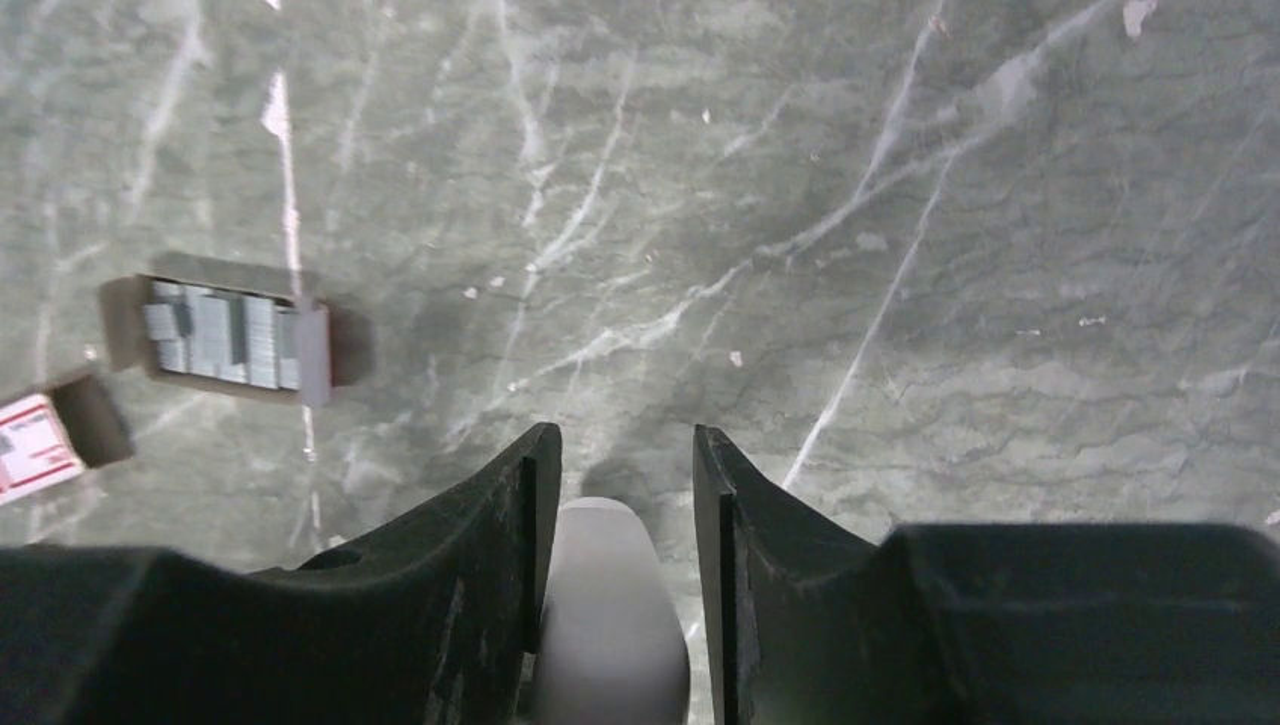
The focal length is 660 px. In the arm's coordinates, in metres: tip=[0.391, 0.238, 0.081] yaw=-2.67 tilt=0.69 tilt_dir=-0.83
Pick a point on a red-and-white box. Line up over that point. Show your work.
Red-and-white box: at (41, 461)
Spot straight below the gripper: (681, 372)
Offset right in the picture ≈ -0.260 m
Offset up in the picture ≈ -0.047 m
Picture right, in the arm's axes = (cos(yaw), sin(yaw)) = (cos(-2.67), sin(-2.67)) = (-0.891, -0.454)
Picture up, in the arm's axes = (-sin(yaw), cos(yaw)) = (0.454, -0.891)
Move = offset right · picture right + offset up · picture up = -0.260 · (-0.891, -0.454) + (-0.047) · (0.454, -0.891) = (0.210, 0.160) m
New position = tip + move = (0.391, 0.238) + (0.210, 0.160) = (0.601, 0.398) m
Distance to move = √(0.210² + 0.160²) = 0.264 m
Lined up before moving (within 0.02 m)? 0.264 ≥ 0.02, so no
